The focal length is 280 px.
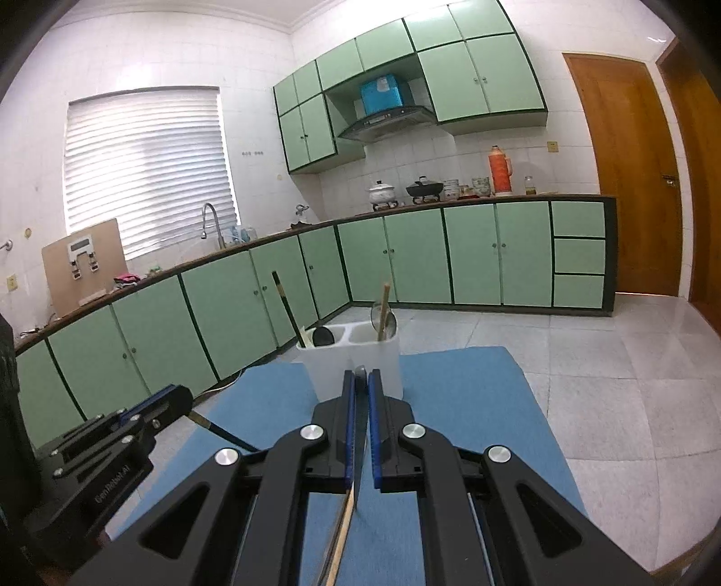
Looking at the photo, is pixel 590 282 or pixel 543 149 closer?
pixel 590 282

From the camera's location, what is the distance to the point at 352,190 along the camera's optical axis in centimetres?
267.9

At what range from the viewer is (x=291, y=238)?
1905 mm

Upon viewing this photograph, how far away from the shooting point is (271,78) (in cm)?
210.7

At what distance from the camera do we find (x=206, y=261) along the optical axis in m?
1.388

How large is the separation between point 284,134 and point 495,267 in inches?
91.02

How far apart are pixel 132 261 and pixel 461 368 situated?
2023mm

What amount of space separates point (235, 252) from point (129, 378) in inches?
38.24

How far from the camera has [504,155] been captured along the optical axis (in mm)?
1397

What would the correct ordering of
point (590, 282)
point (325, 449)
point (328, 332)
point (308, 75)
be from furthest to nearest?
1. point (308, 75)
2. point (590, 282)
3. point (328, 332)
4. point (325, 449)

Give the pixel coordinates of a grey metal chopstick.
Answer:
(358, 460)

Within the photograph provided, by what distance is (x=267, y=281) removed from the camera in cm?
173.6

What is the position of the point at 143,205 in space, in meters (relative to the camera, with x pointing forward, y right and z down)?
(1.414, -1.535, -0.726)

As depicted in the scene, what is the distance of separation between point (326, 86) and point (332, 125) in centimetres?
40.4

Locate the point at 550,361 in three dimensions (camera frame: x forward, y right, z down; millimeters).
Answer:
(1122, 948, 270)

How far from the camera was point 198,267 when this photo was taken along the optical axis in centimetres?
135.4

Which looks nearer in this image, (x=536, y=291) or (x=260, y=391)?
(x=260, y=391)

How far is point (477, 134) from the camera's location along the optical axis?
1.778m
